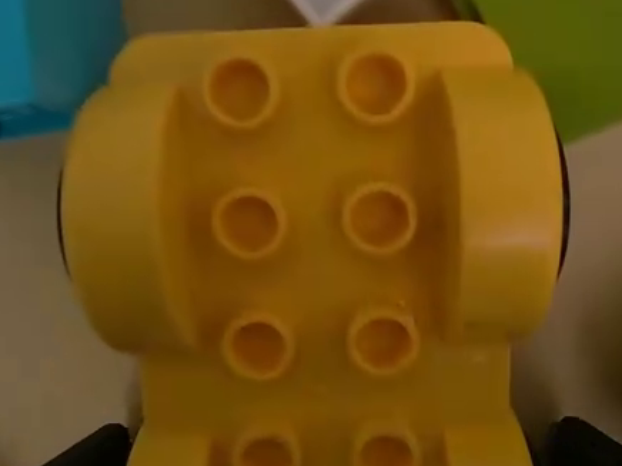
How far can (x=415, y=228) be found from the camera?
66 millimetres

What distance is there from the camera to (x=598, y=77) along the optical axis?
0.07 meters

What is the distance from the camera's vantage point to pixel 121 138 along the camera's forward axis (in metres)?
0.06

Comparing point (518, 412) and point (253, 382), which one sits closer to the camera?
point (253, 382)

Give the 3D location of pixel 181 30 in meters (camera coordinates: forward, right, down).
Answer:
(0.091, -0.021, -0.032)

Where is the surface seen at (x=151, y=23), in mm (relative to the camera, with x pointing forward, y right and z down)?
(91, -25, -33)

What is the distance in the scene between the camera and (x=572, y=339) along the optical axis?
3.71 inches

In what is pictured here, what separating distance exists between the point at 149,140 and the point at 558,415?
0.272 feet

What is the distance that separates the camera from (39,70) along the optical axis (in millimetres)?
69

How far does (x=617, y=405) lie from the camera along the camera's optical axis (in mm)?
95

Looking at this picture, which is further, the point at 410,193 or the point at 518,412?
the point at 518,412

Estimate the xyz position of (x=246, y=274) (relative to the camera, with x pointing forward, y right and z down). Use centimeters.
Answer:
(6.8, -0.8, 0.5)

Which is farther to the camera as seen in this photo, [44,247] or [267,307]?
[44,247]

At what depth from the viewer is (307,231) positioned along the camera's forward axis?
0.220 feet

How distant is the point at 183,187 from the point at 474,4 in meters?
0.05

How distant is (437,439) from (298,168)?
3.9cm

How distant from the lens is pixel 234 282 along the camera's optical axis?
69 millimetres

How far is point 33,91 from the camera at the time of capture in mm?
67

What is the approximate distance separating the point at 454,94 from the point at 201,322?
40 millimetres

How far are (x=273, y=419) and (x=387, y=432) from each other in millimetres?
15
